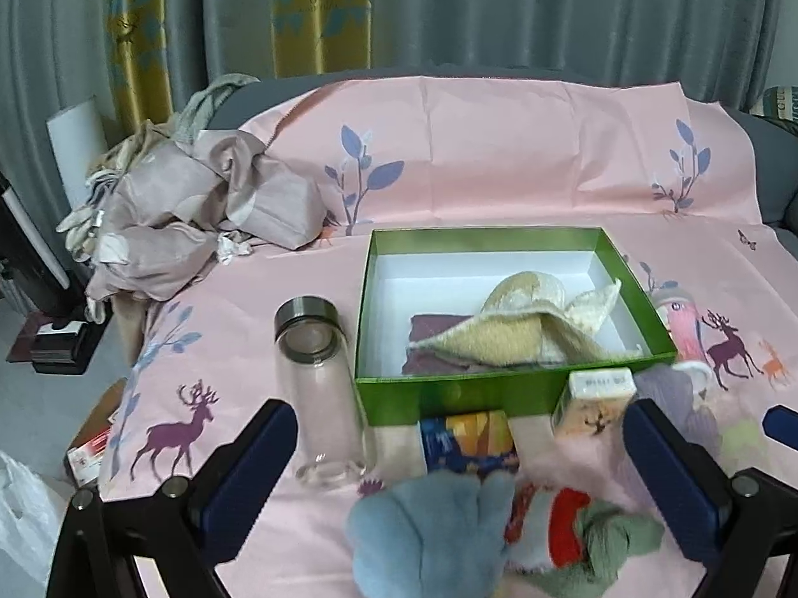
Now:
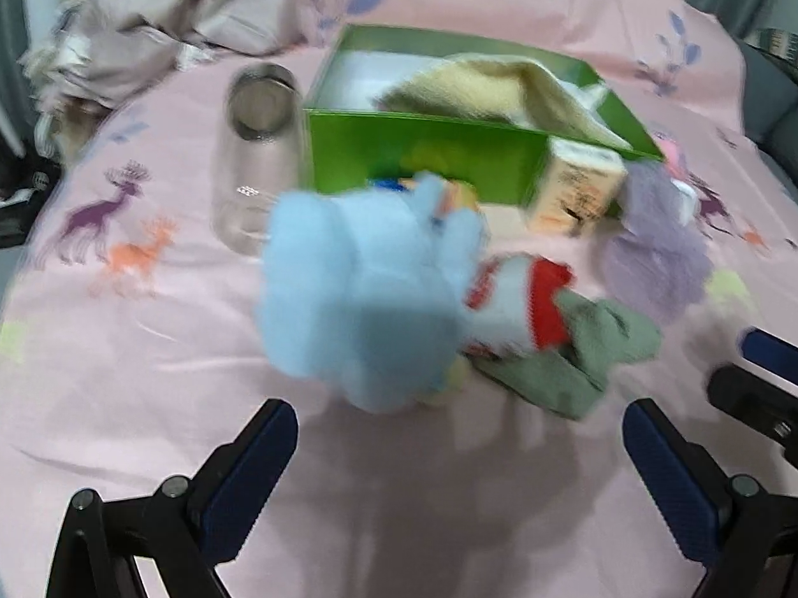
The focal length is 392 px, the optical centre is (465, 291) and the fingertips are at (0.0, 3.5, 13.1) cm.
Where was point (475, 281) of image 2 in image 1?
[510, 518]
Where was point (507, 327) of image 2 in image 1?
[535, 556]
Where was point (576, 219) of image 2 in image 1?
[596, 427]
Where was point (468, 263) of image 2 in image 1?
[503, 512]
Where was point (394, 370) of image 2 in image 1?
out of view
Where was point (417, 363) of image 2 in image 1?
out of view
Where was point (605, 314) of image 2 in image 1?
[613, 531]
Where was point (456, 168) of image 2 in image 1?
[490, 401]
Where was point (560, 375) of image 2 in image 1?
[575, 584]
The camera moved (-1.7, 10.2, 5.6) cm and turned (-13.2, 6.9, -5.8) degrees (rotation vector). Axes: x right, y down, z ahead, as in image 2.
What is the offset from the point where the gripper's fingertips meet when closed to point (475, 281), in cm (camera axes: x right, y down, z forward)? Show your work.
In image 1: (510, 518)
Lens distortion: too large to triangulate
Estimated depth ≈ 19.8 cm
Right of the camera = (x - centre x) * depth / focal length = (475 - 465) * 19.8 / 392 = 0.5 cm
Down from the camera = (y - centre y) * depth / focal length = (281 - 291) * 19.8 / 392 = -0.5 cm
Offset = (right, down, depth) - fingertips = (0.5, -0.5, 19.8) - (0.0, 3.5, 13.1) = (0.5, -4.0, 6.7) cm
Between the fingers? no
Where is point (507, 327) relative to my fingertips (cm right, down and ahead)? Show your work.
In image 1: (535, 556)
Lens distortion: too large to triangulate
Estimated depth ≈ 18.2 cm
Right of the camera = (x - centre x) * depth / focal length = (507 - 465) * 18.2 / 392 = 1.9 cm
Down from the camera = (y - centre y) * depth / focal length = (327 - 291) * 18.2 / 392 = 1.7 cm
Offset = (right, down, depth) - fingertips = (1.9, 1.7, 18.2) - (0.0, 3.5, 13.1) = (1.9, -1.8, 5.1) cm
Between the fingers? no
